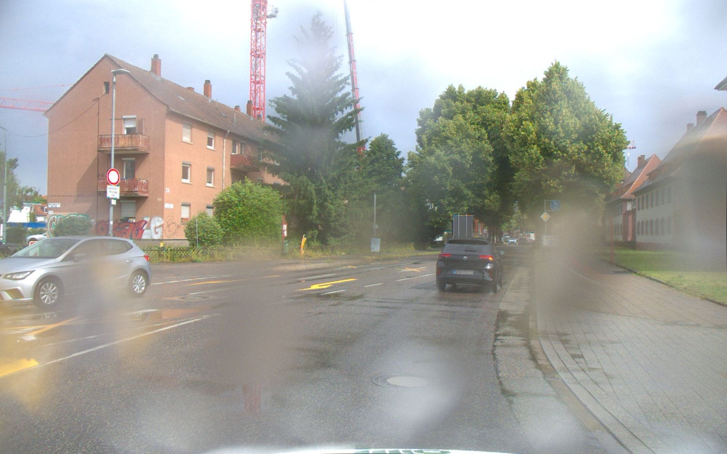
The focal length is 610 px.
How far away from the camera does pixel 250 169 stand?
50.7 metres

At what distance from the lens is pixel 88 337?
29.5 ft

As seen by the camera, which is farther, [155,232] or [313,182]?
[313,182]

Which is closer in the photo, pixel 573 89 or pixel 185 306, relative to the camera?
pixel 185 306

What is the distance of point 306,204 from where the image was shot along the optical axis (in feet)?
149

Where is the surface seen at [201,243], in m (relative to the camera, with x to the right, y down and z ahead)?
(-10.87, 1.24, 39.49)

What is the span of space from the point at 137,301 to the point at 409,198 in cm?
5734

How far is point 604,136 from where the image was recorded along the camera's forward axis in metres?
33.0

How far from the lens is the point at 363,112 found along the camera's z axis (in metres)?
49.6

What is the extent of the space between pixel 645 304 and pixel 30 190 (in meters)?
62.2

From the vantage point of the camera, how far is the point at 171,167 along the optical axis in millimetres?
41689

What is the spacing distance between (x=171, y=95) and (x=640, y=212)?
5968cm

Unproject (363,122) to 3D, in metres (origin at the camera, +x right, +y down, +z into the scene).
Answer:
(-0.46, -7.82, 49.89)

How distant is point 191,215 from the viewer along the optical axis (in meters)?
44.3

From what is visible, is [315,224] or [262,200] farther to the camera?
[315,224]

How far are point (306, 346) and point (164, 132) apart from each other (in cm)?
3582

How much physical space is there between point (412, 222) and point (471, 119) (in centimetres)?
1447

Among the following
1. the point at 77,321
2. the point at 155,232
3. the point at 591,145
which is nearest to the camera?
the point at 77,321

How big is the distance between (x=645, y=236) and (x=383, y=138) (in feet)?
112

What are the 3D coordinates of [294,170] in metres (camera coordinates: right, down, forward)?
(-5.97, -4.00, 48.39)

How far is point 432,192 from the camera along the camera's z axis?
59.0 metres

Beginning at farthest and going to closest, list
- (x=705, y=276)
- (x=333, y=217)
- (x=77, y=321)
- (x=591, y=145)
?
(x=333, y=217) → (x=591, y=145) → (x=705, y=276) → (x=77, y=321)

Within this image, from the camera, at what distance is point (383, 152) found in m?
71.3
